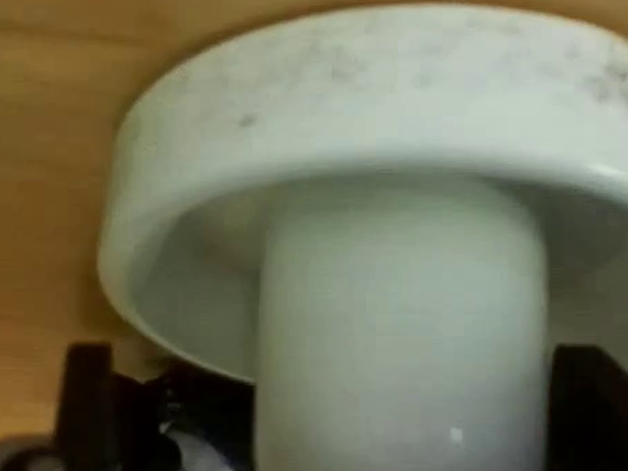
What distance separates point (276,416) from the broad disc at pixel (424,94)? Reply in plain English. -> The estimated distance from the broad disc at pixel (424,94) to point (276,416) is 5.0 cm.
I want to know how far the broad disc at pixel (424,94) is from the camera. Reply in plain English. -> The distance from the camera to the broad disc at pixel (424,94) is 13.1 cm.
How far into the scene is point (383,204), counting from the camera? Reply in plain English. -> The z-distance from the camera to point (383,204) is 14.6 cm.
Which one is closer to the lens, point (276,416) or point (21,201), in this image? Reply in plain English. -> Of point (276,416) and point (21,201), nearest the camera position is point (276,416).
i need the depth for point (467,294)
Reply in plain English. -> Point (467,294) is at a depth of 14.5 cm.
